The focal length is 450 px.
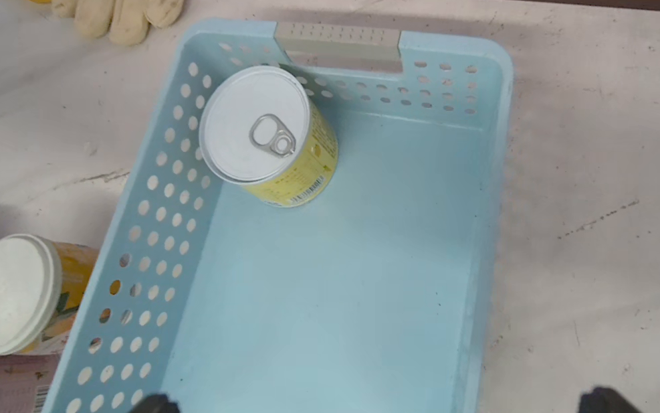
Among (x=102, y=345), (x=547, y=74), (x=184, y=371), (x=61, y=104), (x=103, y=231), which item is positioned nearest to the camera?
(x=102, y=345)

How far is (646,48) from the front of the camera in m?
0.284

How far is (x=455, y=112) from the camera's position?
0.962 ft

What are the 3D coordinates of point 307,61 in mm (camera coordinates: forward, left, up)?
(349, 16, 107)

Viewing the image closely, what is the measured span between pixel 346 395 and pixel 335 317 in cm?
4.4

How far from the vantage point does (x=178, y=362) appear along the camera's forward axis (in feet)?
1.082

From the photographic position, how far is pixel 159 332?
31.8 centimetres

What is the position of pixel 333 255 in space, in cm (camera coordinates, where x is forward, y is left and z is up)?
(31.5, -0.4, -3.0)

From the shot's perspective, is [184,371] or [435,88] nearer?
[435,88]

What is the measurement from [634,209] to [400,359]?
171 millimetres

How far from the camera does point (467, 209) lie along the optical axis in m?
0.294

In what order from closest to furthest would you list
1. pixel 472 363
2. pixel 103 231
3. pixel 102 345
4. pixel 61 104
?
pixel 472 363 → pixel 102 345 → pixel 103 231 → pixel 61 104

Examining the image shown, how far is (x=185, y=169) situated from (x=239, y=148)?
0.049 m

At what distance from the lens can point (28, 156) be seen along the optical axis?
423mm

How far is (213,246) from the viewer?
343 millimetres

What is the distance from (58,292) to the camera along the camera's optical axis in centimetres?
29.4

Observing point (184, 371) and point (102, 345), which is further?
point (184, 371)

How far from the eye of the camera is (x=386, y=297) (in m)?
0.298

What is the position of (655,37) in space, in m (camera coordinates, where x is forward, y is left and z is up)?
(0.283, -0.228, 0.110)

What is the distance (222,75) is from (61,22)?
241 mm

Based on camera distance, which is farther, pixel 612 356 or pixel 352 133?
pixel 352 133

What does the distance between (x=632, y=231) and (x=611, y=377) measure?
0.081 metres

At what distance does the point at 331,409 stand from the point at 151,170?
176 mm
